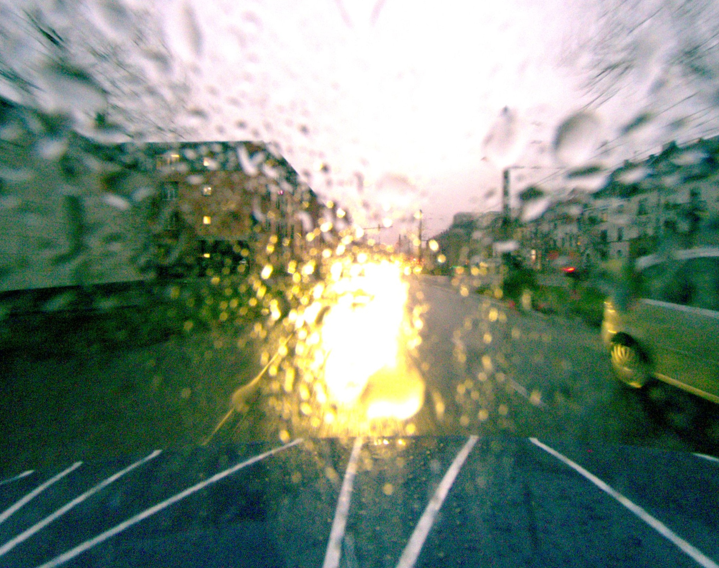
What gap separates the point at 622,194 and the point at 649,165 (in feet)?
23.6

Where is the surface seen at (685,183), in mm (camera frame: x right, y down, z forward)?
(39933, -12423, 40719)

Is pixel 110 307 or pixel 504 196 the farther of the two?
pixel 504 196

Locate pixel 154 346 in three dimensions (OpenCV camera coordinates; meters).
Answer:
(-3.77, 1.13, 6.29)

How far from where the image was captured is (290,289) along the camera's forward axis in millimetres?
16605

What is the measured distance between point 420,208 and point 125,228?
30398 mm

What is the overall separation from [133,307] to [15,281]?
13.2 feet

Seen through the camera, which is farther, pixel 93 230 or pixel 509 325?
pixel 93 230

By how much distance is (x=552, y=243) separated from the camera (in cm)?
7275

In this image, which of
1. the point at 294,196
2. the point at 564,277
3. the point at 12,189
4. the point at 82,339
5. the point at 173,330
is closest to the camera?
the point at 82,339

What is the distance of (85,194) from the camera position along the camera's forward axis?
13.7 meters

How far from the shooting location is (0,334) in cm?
713

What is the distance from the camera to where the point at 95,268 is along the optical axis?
14.3 meters

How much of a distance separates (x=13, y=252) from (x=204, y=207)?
85.4 ft

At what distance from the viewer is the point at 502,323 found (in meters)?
9.08

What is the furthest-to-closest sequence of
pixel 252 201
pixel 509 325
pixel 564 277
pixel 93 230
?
pixel 252 201
pixel 564 277
pixel 93 230
pixel 509 325

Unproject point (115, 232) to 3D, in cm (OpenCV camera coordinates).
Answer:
(-1114, -239, 1532)

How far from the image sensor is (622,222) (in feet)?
170

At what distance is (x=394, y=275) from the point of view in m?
36.8

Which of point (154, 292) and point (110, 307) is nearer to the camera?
point (110, 307)

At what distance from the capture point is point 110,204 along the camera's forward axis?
590 inches

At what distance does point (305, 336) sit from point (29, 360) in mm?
4609

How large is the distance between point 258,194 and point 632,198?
5343cm
